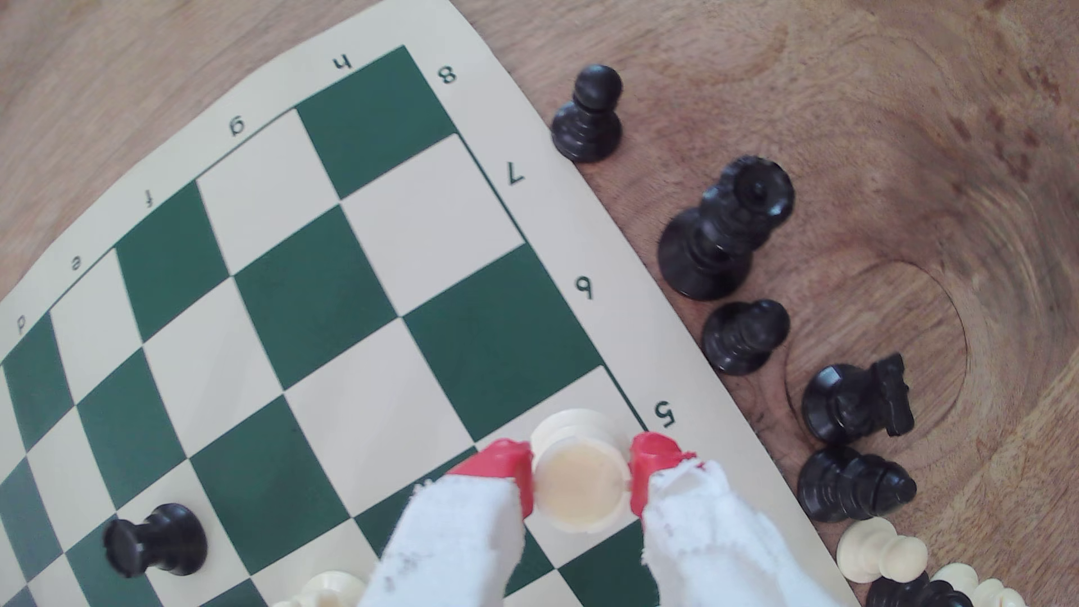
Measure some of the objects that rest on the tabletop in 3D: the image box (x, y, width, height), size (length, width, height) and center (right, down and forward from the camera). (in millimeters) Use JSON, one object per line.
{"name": "black chess pawn", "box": [103, 504, 104, 74], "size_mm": [20, 17, 35], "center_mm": [-100, 61, 145]}
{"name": "black chess pawn", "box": [797, 446, 120, 76], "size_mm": [19, 13, 43], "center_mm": [72, 43, 143]}
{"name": "black chess pawn", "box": [802, 353, 112, 92], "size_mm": [20, 14, 37], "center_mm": [74, 24, 150]}
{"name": "black chess pawn", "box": [702, 299, 88, 76], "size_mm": [17, 14, 29], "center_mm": [47, 8, 158]}
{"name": "black chess pawn", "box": [658, 156, 137, 145], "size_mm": [22, 19, 50], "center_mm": [40, -15, 152]}
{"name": "black chess pawn", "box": [551, 65, 72, 97], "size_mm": [18, 15, 29], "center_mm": [12, -47, 170]}

